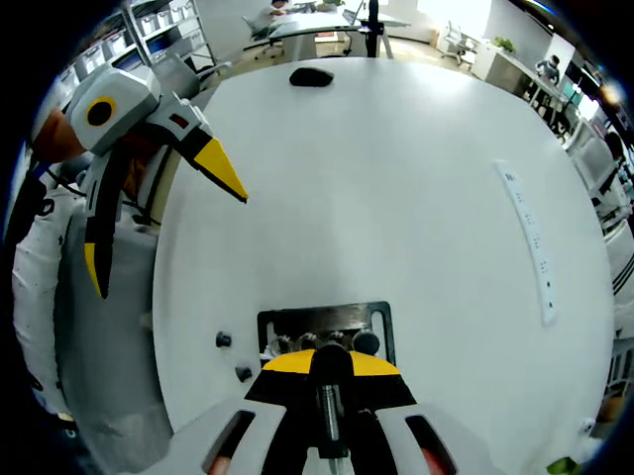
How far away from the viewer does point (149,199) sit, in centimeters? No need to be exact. approx. 117 cm
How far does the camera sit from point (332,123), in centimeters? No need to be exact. approx. 30 cm
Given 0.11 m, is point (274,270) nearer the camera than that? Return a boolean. false
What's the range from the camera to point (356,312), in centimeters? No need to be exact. approx. 17 cm
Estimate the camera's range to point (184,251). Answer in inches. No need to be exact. approx. 9 in
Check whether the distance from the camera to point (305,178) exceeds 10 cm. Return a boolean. true
